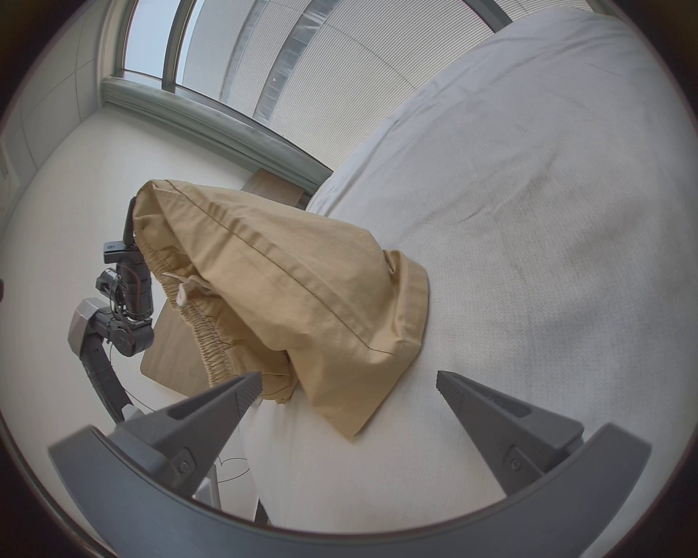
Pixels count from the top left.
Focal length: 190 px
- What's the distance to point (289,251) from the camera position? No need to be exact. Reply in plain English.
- In this image, the depth of point (289,251) is roughly 135 mm.
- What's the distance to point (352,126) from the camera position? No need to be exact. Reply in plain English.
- In this image, the depth of point (352,126) is roughly 976 mm.
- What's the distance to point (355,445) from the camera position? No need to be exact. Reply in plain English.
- In this image, the depth of point (355,445) is roughly 141 mm.
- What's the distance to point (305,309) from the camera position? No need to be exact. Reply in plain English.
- In this image, the depth of point (305,309) is roughly 121 mm.
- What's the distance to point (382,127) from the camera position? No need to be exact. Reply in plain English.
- In this image, the depth of point (382,127) is roughly 674 mm.
